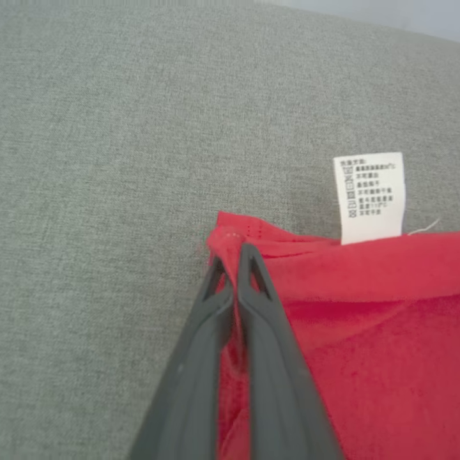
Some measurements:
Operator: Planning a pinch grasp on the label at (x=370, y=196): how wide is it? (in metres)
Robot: 0.024m
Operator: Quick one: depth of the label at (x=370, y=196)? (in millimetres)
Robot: 112mm
